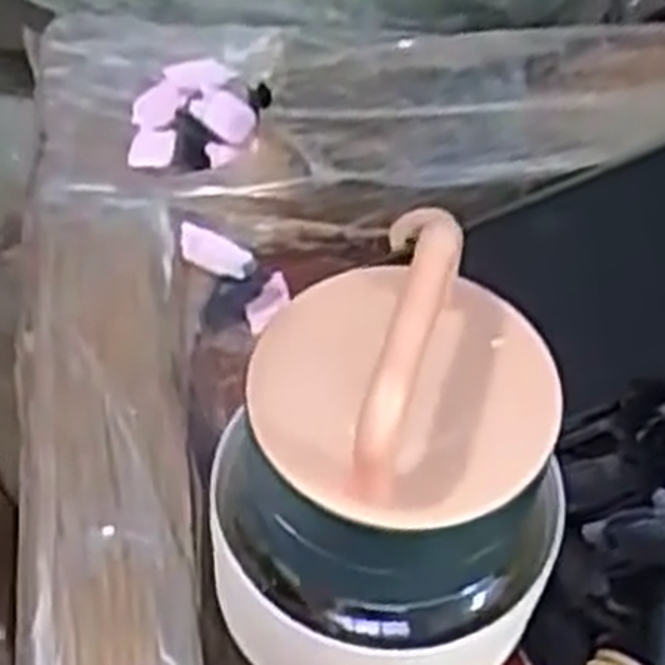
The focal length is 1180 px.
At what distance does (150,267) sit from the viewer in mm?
363

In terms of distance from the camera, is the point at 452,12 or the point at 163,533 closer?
the point at 163,533

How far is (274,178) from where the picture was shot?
0.372 meters

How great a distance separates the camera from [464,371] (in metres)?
0.229

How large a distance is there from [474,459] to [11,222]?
40.2cm

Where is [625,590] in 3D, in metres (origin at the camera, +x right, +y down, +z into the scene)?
(0.074, 0.065, 0.298)

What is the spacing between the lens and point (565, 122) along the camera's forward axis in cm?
37.9

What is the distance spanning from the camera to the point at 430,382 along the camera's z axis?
0.225 meters

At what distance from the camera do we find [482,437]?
0.219 m

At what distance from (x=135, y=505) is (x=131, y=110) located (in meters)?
0.145

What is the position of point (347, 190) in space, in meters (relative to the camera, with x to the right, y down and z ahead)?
(0.004, -0.044, 0.370)

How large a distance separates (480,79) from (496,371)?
18.5cm

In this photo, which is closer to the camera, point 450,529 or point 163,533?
point 450,529

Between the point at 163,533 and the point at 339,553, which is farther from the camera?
the point at 163,533

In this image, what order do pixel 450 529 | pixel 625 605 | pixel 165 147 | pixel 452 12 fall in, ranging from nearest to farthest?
pixel 450 529
pixel 625 605
pixel 165 147
pixel 452 12

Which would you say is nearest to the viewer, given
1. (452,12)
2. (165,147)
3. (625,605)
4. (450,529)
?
(450,529)

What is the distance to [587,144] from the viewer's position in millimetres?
373

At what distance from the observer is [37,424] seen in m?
0.324

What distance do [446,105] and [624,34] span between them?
70mm

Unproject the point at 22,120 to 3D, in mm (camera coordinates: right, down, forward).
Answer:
(-143, -97, 543)

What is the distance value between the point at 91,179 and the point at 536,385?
0.199m

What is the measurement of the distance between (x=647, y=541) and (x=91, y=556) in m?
0.143

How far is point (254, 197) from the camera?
37.4 centimetres
